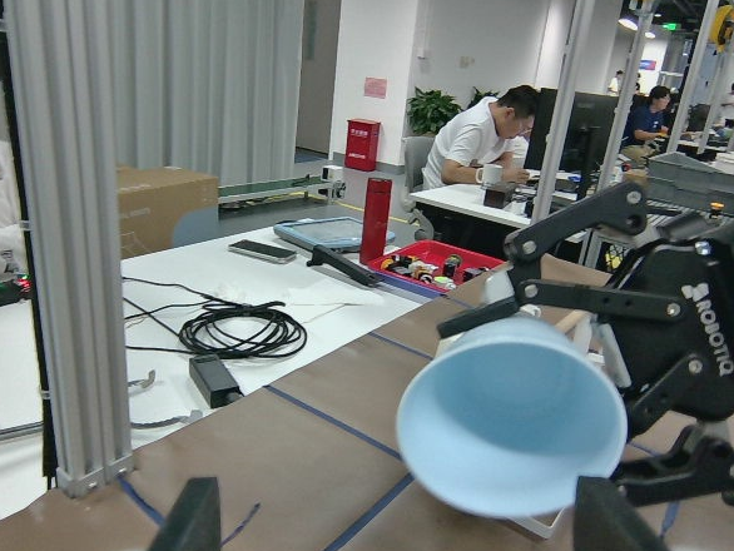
The depth of the surface at column 233, row 312 is 97 cm.
In the depth comparison of the surface at column 85, row 432 and the surface at column 25, row 13, the closer one is the surface at column 25, row 13.
Relative to the camera, the surface at column 175, row 495 sits at a depth of 50 cm.
The nearer to the camera, of the surface at column 58, row 105 and the surface at column 123, row 445, is the surface at column 58, row 105.
